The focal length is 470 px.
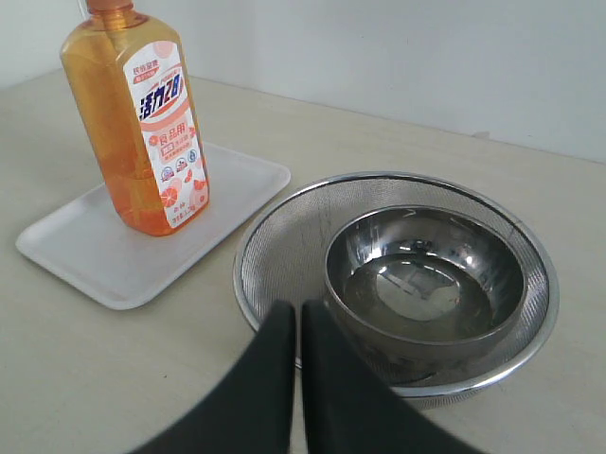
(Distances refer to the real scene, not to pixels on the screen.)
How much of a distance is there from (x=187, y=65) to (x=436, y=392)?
76.1cm

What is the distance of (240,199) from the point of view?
1.746 feet

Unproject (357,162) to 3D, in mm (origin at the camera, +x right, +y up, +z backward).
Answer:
(70, 56, -582)

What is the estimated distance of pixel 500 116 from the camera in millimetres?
580

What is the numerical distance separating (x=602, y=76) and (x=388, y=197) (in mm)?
285

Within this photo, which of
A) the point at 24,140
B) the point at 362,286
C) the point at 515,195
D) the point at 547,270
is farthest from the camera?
the point at 24,140

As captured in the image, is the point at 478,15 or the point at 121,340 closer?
the point at 121,340

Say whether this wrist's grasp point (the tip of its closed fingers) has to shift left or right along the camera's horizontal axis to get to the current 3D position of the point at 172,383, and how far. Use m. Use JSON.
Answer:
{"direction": "left", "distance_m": 0.093}

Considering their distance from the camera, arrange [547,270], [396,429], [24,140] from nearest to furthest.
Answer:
[396,429]
[547,270]
[24,140]

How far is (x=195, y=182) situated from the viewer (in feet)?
1.594

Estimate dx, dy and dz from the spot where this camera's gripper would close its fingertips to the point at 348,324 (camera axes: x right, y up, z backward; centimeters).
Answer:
(3.2, -4.5, -18.5)

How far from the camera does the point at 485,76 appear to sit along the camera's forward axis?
0.563 m

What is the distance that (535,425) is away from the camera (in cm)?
29.7

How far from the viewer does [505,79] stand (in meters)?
0.552

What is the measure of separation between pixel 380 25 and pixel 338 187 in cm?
28.9

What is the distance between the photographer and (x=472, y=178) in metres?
0.537

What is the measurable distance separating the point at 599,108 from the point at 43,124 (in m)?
0.773

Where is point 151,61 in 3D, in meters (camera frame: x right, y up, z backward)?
(-0.122, 0.119, -0.385)

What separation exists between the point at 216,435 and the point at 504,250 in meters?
0.313

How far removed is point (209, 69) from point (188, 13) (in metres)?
0.094

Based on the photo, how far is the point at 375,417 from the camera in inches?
2.72

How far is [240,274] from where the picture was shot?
33.5 centimetres

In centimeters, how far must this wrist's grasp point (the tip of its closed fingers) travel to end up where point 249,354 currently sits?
3.1

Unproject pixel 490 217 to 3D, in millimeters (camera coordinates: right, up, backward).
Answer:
(145, -8, -361)

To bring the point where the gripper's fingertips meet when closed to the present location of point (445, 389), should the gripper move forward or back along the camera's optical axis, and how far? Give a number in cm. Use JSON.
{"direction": "forward", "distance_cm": 12.1}

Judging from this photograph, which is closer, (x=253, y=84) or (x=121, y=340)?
(x=121, y=340)
